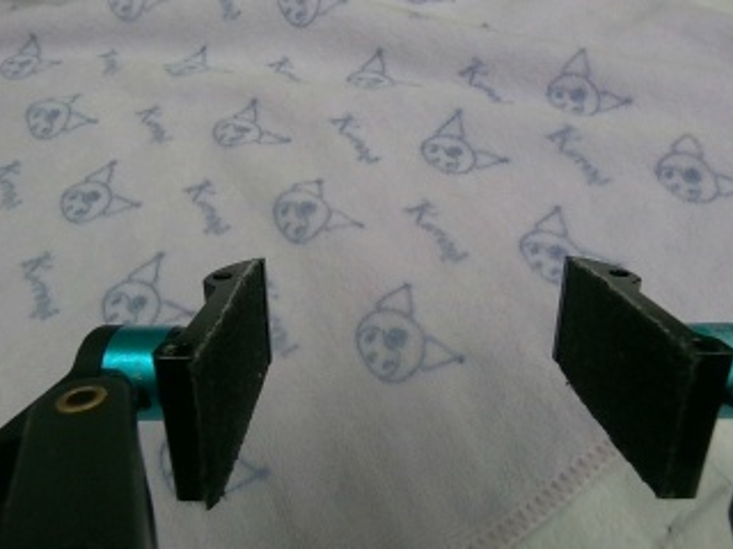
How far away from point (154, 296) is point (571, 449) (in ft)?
0.408

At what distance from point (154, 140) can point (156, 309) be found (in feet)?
0.253

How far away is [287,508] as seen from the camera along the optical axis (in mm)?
117

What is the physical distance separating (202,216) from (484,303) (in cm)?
9.7

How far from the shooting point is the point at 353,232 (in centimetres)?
16.3

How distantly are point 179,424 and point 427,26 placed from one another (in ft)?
0.705

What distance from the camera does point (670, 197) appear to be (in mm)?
166

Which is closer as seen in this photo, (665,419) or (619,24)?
(665,419)

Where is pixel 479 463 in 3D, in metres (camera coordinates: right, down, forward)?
(0.028, 0.046, 0.122)

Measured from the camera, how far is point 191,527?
0.379ft

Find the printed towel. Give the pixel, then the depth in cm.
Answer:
(335,138), 18.8 cm

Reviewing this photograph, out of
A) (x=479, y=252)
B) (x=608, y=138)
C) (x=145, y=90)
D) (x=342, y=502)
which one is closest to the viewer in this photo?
(x=342, y=502)

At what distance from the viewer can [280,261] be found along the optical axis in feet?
0.516

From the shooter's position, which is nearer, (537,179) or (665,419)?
(665,419)

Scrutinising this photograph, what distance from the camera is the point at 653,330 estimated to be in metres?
0.074

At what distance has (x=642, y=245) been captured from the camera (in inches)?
6.15

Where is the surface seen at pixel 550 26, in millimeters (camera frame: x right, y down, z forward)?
(83, -112, 224)

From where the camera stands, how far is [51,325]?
14.7 centimetres
